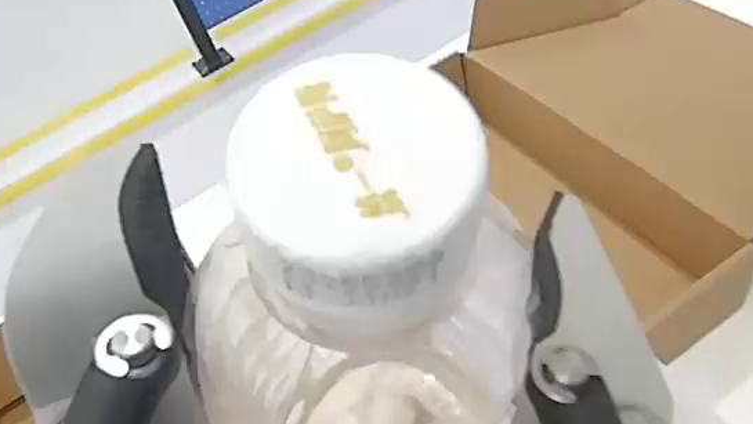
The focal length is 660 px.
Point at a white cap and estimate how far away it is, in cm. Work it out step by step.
Position in the image: (353, 156)
Edges: (230, 196), (487, 196)
Apparent size = 487 - 230 = 257 px
Physical size ≈ 3.3 cm
Depth = focal length * physical size / apparent size = 660 * 3.3 / 257 = 8.5 cm
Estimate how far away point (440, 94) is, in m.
0.09
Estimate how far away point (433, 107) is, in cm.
9.3
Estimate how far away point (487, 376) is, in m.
0.10
